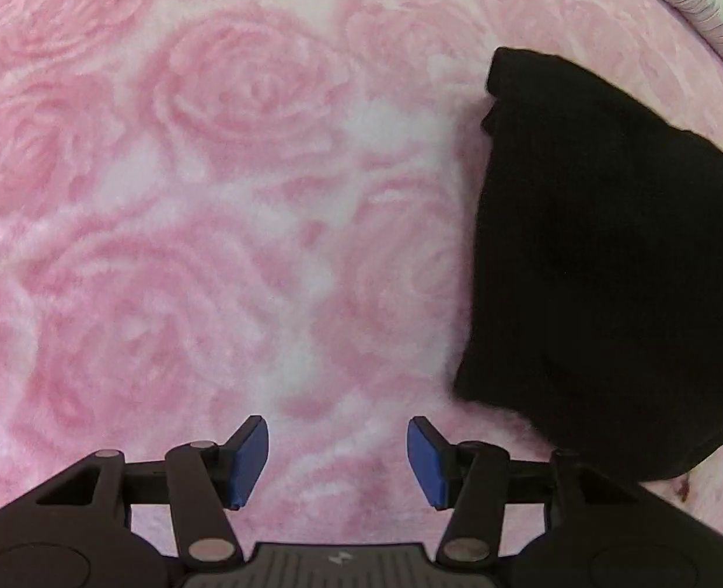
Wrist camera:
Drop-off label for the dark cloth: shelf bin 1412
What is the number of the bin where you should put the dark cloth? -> The dark cloth should go in shelf bin 1412.
How far away from the viewer does pixel x=567, y=315 sit? A rough figure will do. -> Somewhere near 0.20 metres.
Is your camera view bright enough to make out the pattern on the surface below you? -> Yes, the light is good enough to see the rose pattern, though it looks a little soft.
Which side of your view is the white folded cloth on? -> The cloth is black, on the right.
Measure how far pixel x=567, y=315 and the plush rose-patterned blanket near x=209, y=193 are from each other. A rough figure will do. -> Approximately 0.18 metres.
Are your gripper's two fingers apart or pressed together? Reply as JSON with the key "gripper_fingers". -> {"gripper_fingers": "apart"}
I'm trying to figure out if pixel x=20, y=486 or pixel x=90, y=174 is closer to the camera. Which? -> Pixel x=20, y=486 sits closer.
